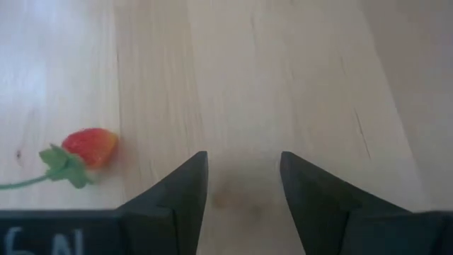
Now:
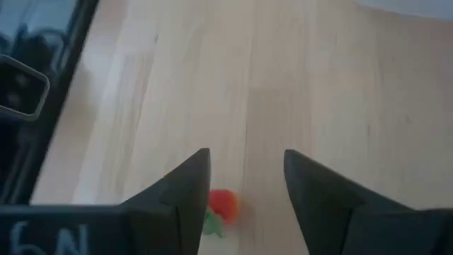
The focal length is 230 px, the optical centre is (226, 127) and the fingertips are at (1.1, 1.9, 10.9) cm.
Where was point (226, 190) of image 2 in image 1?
[99, 130]
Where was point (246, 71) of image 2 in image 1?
out of view
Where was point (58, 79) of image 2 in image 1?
out of view
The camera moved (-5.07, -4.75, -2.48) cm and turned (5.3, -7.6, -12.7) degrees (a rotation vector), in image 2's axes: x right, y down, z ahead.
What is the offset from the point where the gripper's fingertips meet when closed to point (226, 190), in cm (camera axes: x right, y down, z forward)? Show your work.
Match in image 1: (99, 130)
Lens distortion: small
Without the rotation = (99, 130) rotated by (-5.3, 7.6, 12.7) degrees = (136, 127)
Shift in x = 136 - 226 = -90 px
Pixels from centre = 136 - 226 = -90 px
Depth = (focal length · move right - pixels from centre · move ahead) / shift = (230 · (-5.07) - (-90) · (-2.48)) / (-90) = (-1166.1 - 223.2) / (-90) = -1389.3 / (-90) = 15.4 cm
Right of the camera = (x - centre x) · depth / focal length = (226 - 226) · 15.4 / 230 = 0.0 cm
Down from the camera = (y - centre y) · depth / focal length = (190 - 127) · 15.4 / 230 = 4.2 cm
From the fingertips = (right, down, depth) - fingertips = (0.0, 4.2, 15.4) - (1.1, 1.9, 10.9) = (-1.1, 2.3, 4.5) cm
Between the fingers? no
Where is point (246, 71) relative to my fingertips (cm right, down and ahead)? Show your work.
Match in image 1: out of view, so can't triangulate
Depth by eye ≈ 19.4 cm
Right of the camera = (x - centre x) · depth / focal length = (246 - 226) · 19.4 / 230 = 1.7 cm
Down from the camera = (y - centre y) · depth / focal length = (71 - 127) · 19.4 / 230 = -4.7 cm
From the fingertips = (right, down, depth) - fingertips = (1.7, -4.7, 19.4) - (1.1, 1.9, 10.9) = (0.6, -6.6, 8.5) cm
Between the fingers? no
